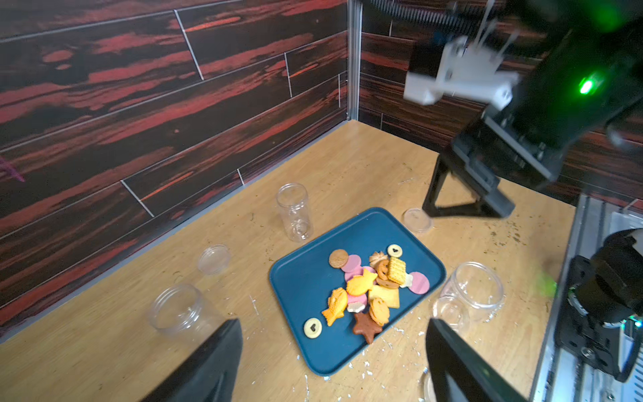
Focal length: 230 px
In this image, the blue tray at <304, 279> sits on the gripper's left.
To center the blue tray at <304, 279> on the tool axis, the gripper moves 49 millimetres to the left and 244 millimetres down.
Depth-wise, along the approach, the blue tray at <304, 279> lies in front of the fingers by 277 millimetres.
